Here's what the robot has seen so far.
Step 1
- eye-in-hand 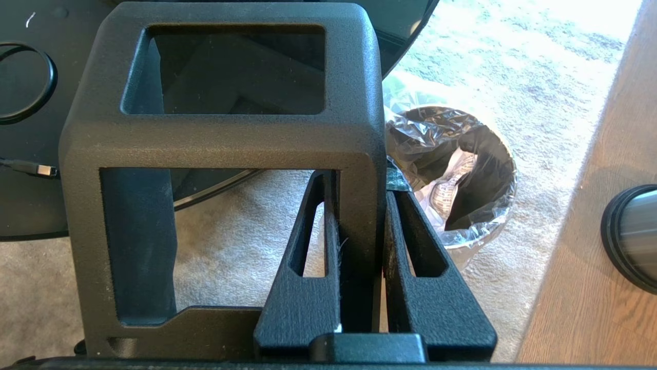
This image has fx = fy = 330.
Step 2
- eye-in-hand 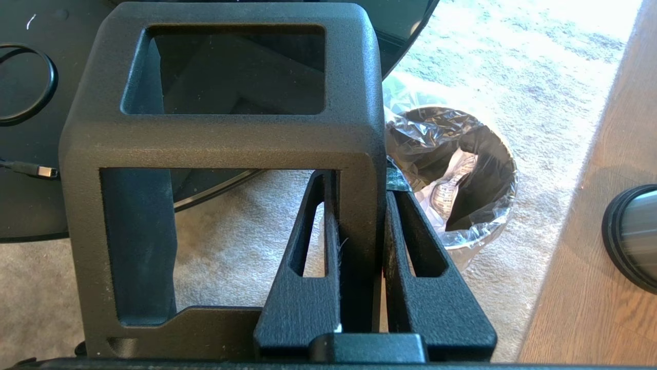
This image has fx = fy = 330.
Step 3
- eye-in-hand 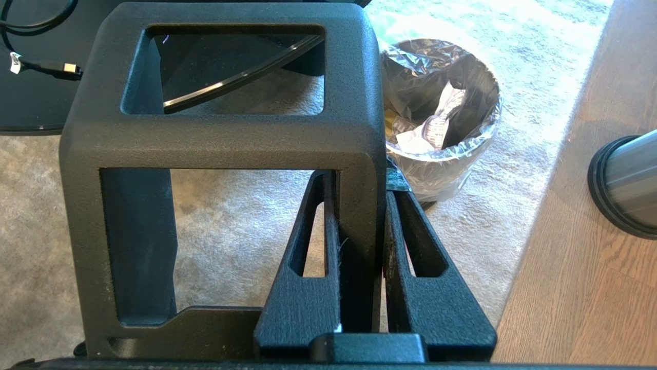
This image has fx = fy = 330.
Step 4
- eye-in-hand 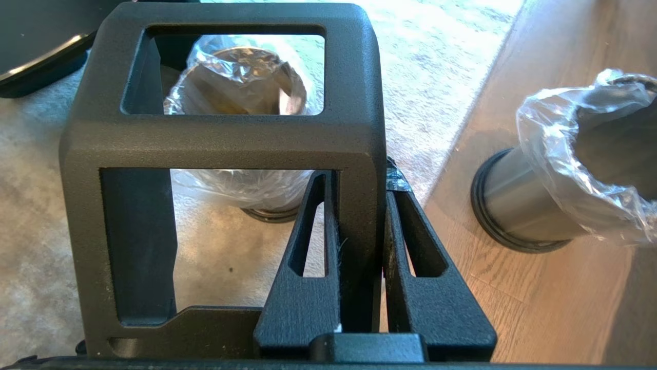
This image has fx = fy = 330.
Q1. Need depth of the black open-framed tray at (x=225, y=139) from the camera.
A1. Measured from the camera, the black open-framed tray at (x=225, y=139) is 9.2 centimetres away.

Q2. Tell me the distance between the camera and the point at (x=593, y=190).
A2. The range from the camera to the point at (x=593, y=190) is 38.2 centimetres.

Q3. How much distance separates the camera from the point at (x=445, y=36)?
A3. The distance from the camera to the point at (x=445, y=36) comes out to 80.6 centimetres.

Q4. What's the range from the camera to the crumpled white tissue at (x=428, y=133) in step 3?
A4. The range from the camera to the crumpled white tissue at (x=428, y=133) in step 3 is 53.2 centimetres.

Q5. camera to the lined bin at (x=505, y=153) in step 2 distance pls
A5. In camera coordinates, the lined bin at (x=505, y=153) in step 2 has a depth of 42.7 centimetres.

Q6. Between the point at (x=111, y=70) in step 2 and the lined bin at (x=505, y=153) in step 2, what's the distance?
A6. The actual distance between the point at (x=111, y=70) in step 2 and the lined bin at (x=505, y=153) in step 2 is close to 44.1 centimetres.

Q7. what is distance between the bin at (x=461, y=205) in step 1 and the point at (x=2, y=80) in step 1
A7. The bin at (x=461, y=205) in step 1 and the point at (x=2, y=80) in step 1 sit about 57.0 centimetres from each other.

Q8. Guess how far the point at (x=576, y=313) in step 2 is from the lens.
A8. The camera is separated from the point at (x=576, y=313) in step 2 by 63.7 centimetres.

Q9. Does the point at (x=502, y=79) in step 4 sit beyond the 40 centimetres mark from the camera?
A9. Yes

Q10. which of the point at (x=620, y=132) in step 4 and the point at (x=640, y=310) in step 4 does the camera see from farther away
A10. Of the two, the point at (x=620, y=132) in step 4 and the point at (x=640, y=310) in step 4, the farther is the point at (x=640, y=310) in step 4.

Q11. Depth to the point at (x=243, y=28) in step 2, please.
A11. The distance from the camera to the point at (x=243, y=28) in step 2 comes out to 11.3 centimetres.

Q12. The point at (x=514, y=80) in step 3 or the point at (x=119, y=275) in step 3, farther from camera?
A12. Of the point at (x=514, y=80) in step 3 and the point at (x=119, y=275) in step 3, the one sitting further away is the point at (x=514, y=80) in step 3.

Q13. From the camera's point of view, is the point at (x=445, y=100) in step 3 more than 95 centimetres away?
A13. No

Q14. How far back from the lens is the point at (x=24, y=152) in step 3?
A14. From the lens, the point at (x=24, y=152) in step 3 is about 76.6 centimetres away.

